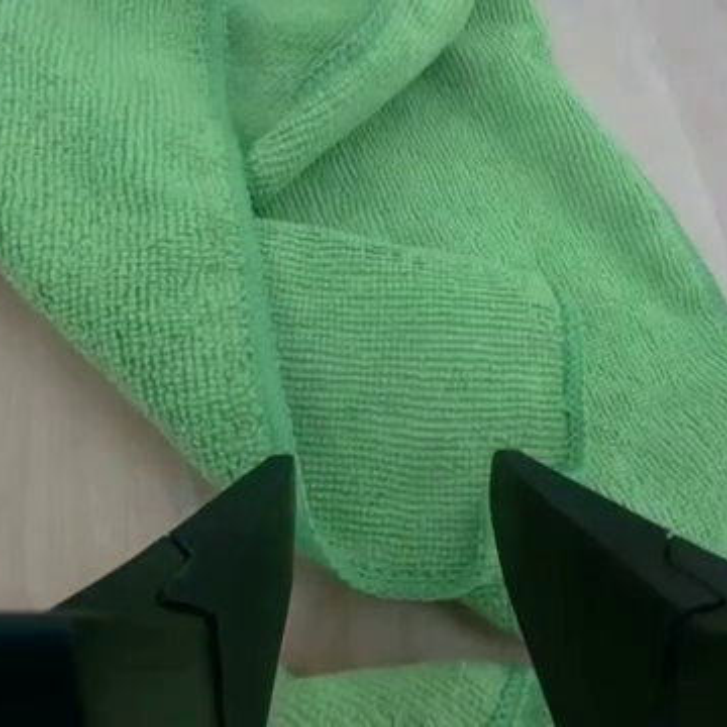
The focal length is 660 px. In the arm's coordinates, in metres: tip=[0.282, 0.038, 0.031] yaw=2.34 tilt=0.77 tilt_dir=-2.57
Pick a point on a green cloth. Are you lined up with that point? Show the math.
Green cloth: pixel (376, 536)
Spot straight below the gripper: (352, 508)
Error right in the image ≈ 0.005 m
Error up in the image ≈ -0.005 m
Image right, in the arm's axes = (cos(yaw), sin(yaw)) = (cos(2.34), sin(2.34)) = (-0.696, 0.718)
Image up, in the arm's axes = (-sin(yaw), cos(yaw)) = (-0.718, -0.696)
Move = error right × image right + error up × image up = 0.005 × (-0.696, 0.718) + (-0.005) × (-0.718, -0.696) = (0.000, 0.007) m
Goal = tip + move = (0.282, 0.038) + (0.000, 0.007) = (0.282, 0.045) m
Length of the move = √(0.000² + 0.007²) = 0.007 m
Lined up (within 0.02 m)? 0.007 < 0.02, so yes
